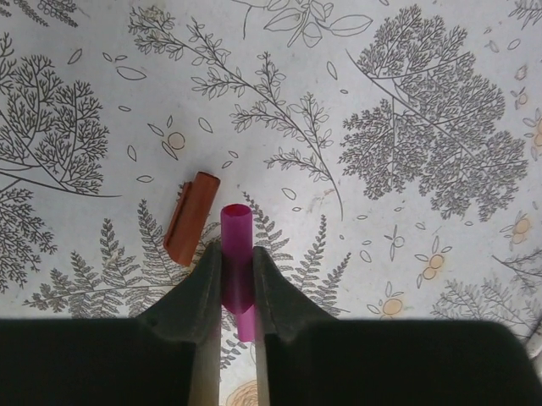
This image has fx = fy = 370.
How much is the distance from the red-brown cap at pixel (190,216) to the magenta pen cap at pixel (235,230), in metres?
My estimate is 0.040 m.
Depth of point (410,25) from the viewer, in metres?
Around 0.171 m.
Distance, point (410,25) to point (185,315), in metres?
About 0.164 m.
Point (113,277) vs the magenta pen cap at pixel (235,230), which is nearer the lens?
The magenta pen cap at pixel (235,230), it seems.
